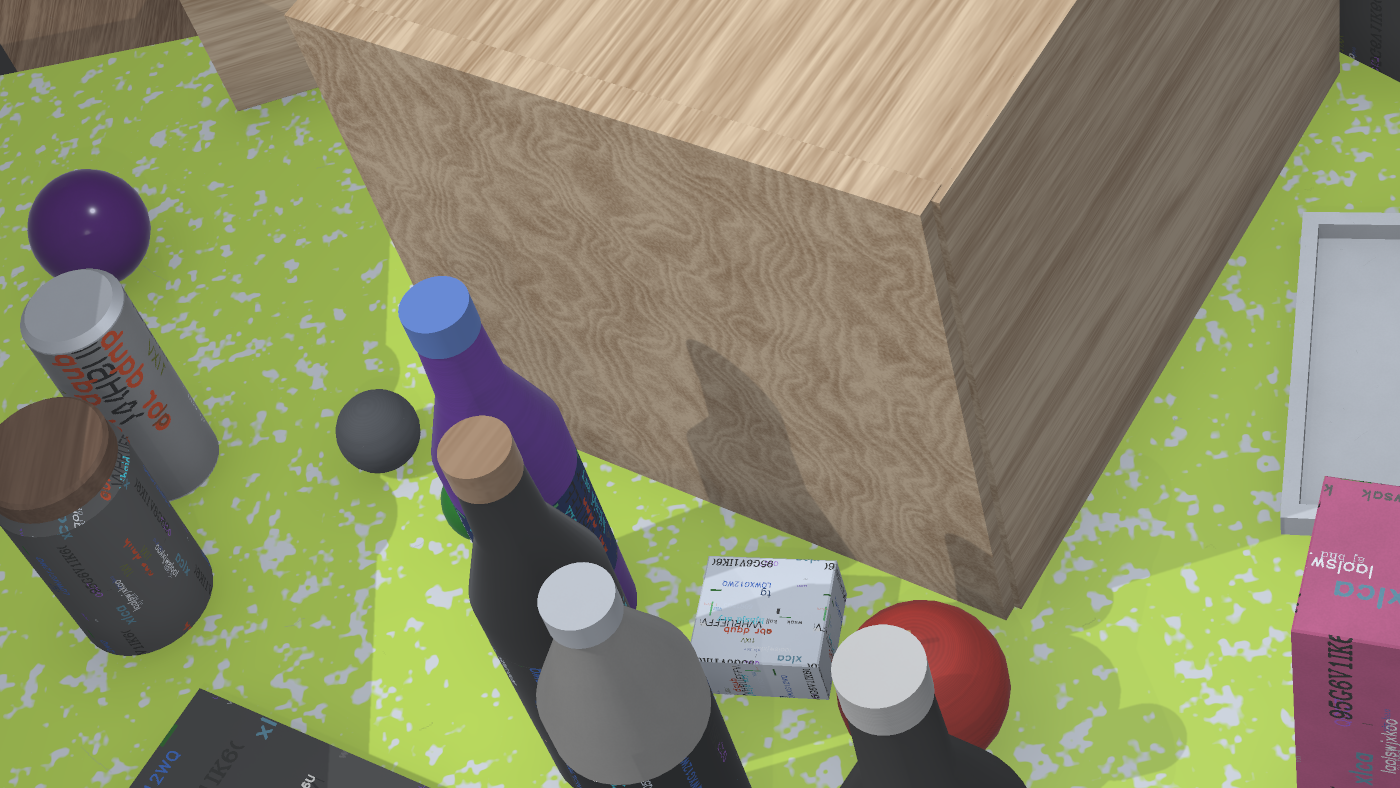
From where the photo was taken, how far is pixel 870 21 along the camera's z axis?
942mm

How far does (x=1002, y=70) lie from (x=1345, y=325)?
1.048ft

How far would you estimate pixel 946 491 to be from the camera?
1.028 metres

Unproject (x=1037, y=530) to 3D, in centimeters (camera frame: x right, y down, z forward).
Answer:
(15.2, 6.2, 107.9)

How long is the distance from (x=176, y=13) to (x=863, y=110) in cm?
183.1

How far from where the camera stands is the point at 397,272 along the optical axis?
51.48 inches

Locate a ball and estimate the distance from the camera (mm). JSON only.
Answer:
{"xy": [378, 431], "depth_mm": 1192}

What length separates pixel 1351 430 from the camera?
1.111m

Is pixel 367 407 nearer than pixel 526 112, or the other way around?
pixel 526 112

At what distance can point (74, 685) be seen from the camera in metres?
1.183

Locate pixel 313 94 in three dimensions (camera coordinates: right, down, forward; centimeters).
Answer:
(-22.8, -17.7, 141.0)

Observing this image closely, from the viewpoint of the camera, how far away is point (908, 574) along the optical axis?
1110 millimetres

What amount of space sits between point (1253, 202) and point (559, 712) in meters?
0.482

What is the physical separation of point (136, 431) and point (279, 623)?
0.120 meters

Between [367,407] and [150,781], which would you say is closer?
[150,781]

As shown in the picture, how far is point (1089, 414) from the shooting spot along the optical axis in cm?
108.8

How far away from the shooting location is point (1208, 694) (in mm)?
1047

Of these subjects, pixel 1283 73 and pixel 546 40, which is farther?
pixel 1283 73
